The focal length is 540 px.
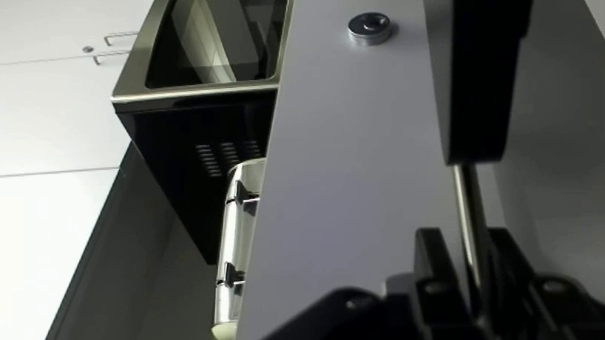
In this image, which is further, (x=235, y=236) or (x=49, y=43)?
(x=49, y=43)

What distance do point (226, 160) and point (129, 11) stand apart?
2.793 feet

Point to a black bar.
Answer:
(482,63)

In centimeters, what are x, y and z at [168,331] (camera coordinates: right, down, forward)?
(-28.3, 34.5, 117.2)

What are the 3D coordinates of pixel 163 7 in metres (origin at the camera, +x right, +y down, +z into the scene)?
(-0.248, -0.295, 1.041)

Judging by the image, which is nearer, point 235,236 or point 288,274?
point 288,274

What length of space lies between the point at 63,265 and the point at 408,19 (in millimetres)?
836

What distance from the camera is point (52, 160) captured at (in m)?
1.17

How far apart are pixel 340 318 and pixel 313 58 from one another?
0.20 meters

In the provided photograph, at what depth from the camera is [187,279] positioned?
125.3 centimetres

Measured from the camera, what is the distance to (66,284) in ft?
3.03

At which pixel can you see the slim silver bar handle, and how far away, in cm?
(470,209), 15.2 cm

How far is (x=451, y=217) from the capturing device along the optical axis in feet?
0.63

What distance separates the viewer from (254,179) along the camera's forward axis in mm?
815

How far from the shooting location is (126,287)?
1.11 m

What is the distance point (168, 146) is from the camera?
3.118 feet

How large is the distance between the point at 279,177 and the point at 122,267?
954mm

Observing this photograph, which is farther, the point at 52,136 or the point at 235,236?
the point at 52,136

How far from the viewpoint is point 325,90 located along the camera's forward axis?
0.27 meters
